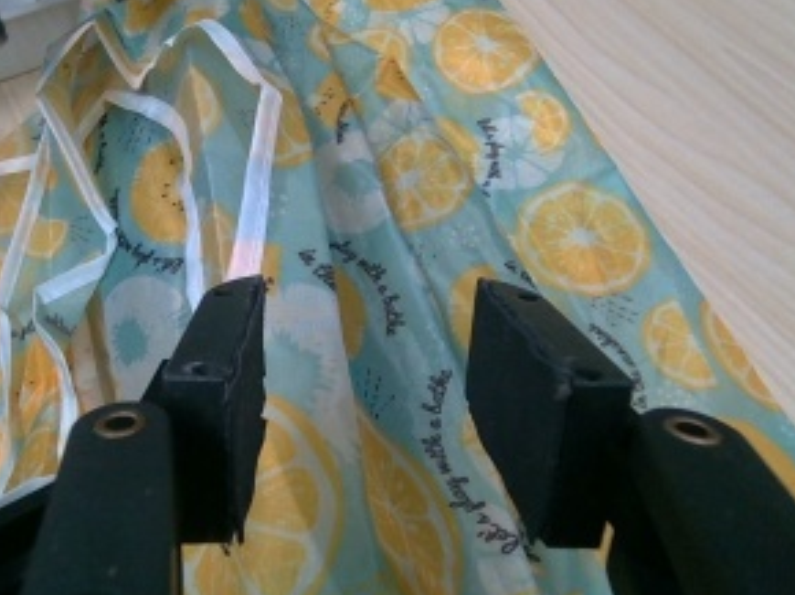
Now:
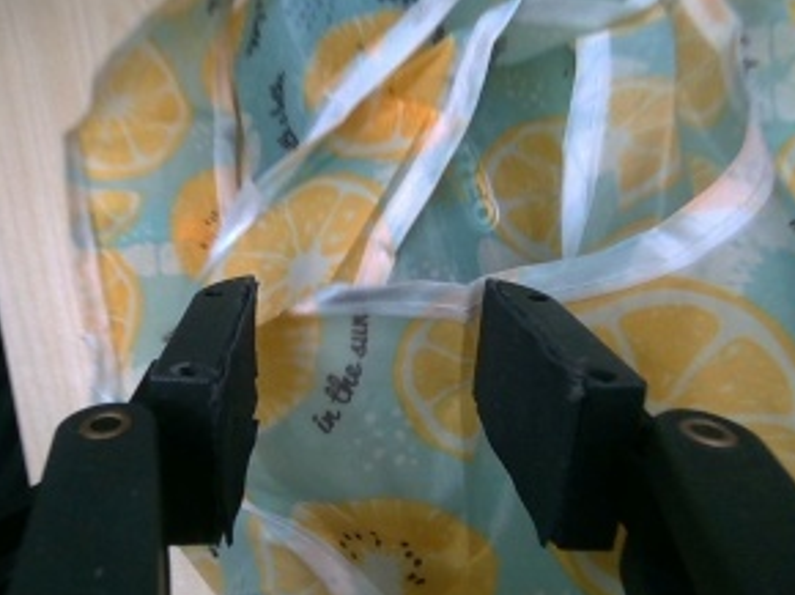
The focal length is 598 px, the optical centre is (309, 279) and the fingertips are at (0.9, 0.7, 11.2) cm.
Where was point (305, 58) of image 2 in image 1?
[133, 176]
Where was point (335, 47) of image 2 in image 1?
[153, 165]
